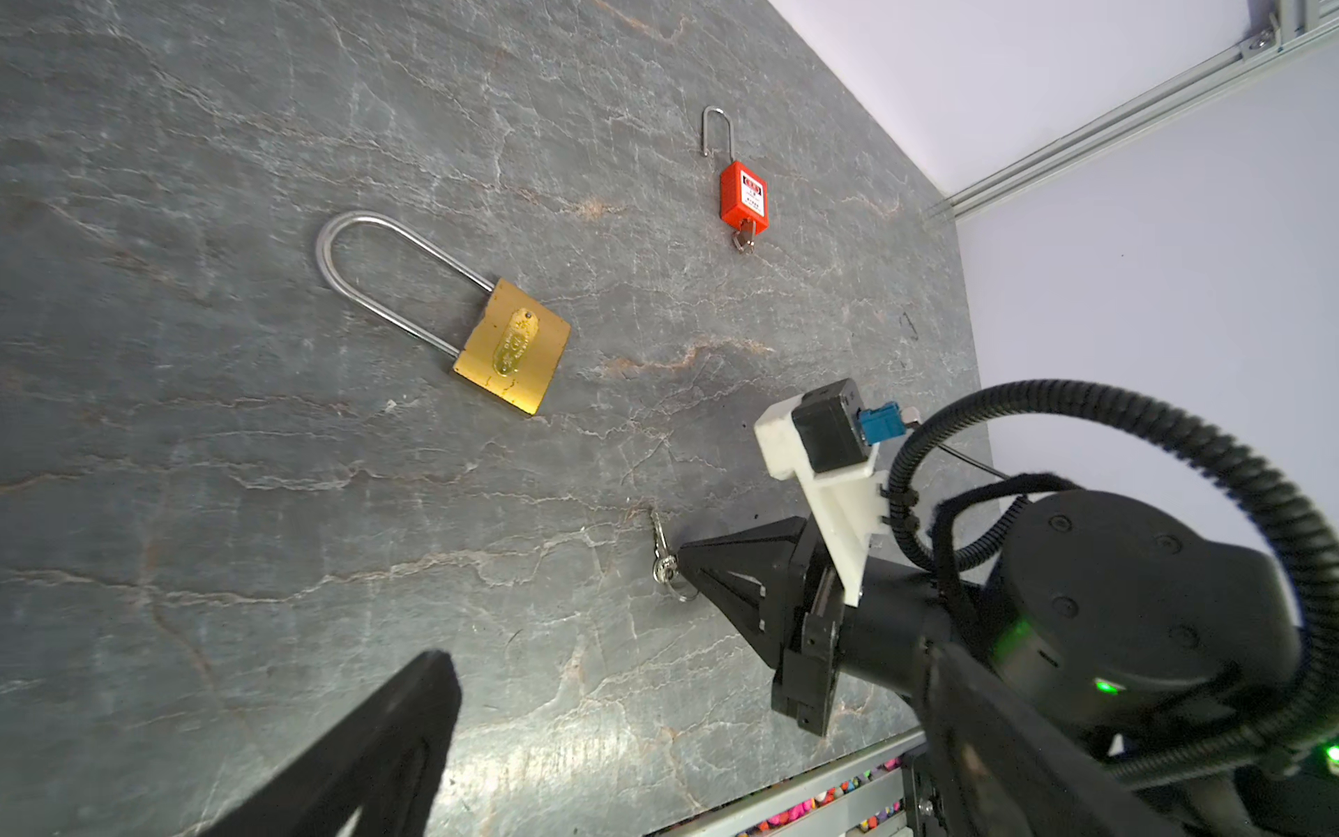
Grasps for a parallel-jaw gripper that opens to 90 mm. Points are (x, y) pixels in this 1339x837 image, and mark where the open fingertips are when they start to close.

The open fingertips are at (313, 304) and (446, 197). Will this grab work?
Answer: No

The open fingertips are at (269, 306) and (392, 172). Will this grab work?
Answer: No

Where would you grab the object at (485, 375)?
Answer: [[414, 367], [475, 259]]

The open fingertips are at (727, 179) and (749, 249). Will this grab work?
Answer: No

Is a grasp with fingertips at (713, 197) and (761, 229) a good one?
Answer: Yes

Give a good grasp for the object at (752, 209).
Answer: [[722, 163], [759, 256]]

